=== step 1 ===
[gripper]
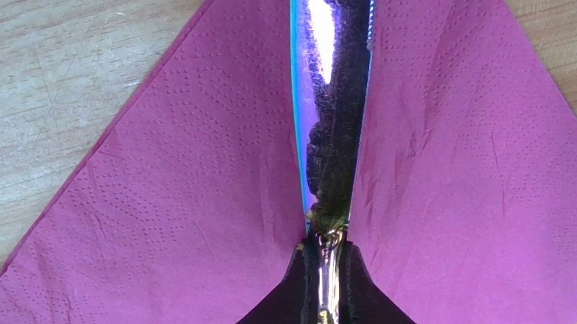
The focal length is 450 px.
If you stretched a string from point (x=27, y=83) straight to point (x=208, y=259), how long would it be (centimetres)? 7.4 cm.
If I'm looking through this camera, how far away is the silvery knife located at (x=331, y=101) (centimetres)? 11.8 cm.
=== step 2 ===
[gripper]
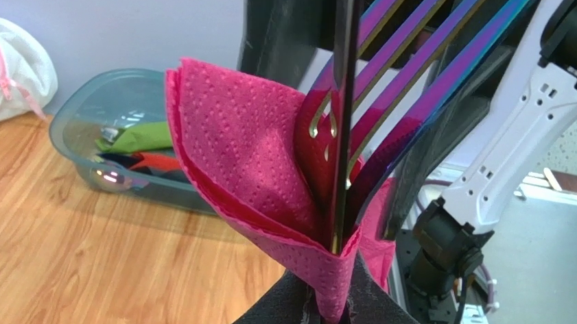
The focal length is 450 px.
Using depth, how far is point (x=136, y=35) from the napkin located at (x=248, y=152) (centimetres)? 70.8 cm.
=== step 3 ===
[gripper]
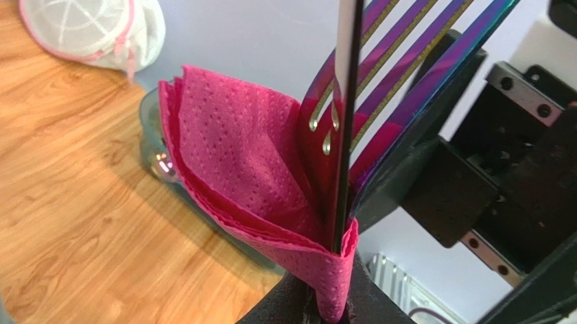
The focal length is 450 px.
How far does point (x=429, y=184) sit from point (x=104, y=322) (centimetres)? 39.4 cm.
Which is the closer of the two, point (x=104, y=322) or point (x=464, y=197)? Point (x=464, y=197).
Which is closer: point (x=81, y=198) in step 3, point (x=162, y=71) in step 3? Point (x=81, y=198) in step 3.
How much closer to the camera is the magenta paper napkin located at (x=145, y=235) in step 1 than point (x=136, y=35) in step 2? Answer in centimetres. 59.2 cm.
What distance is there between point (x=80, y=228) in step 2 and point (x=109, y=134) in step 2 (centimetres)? 18.6 cm.
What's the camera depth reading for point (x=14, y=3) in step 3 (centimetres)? 72.8 cm.
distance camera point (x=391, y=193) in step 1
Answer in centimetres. 14.8 cm.
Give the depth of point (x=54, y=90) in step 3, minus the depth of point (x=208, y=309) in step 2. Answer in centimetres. 12.9 cm.
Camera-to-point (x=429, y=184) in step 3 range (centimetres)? 22.7 cm.
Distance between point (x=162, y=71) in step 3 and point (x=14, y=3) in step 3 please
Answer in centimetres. 22.6 cm.
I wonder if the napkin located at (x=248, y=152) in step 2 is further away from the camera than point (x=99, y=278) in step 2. No.
